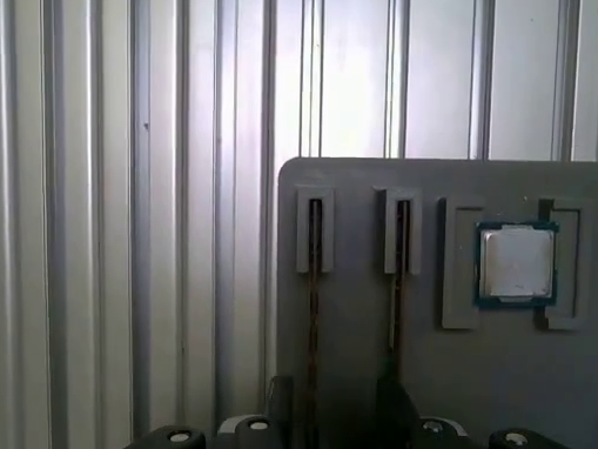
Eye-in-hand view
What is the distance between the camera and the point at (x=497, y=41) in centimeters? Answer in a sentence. The range from the camera to the point at (x=497, y=41) is 21.6 cm.
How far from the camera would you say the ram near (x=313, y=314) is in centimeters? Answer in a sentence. The estimated depth of the ram near (x=313, y=314) from the camera is 20.8 cm.
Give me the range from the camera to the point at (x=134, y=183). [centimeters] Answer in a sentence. The camera sees the point at (x=134, y=183) at a depth of 21.9 cm.
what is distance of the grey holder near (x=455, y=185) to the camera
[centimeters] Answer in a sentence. From where the picture was taken, the grey holder near (x=455, y=185) is about 20.8 cm away.
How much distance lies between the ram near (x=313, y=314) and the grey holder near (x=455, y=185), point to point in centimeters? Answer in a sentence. The distance from the ram near (x=313, y=314) to the grey holder near (x=455, y=185) is 8.6 cm.
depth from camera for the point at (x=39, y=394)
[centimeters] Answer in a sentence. In this image, the depth of the point at (x=39, y=394) is roughly 22.0 cm.
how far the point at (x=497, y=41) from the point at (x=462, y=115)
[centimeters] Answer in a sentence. Measured in 3D, the distance from the point at (x=497, y=41) to the point at (x=462, y=115) is 3.7 cm.
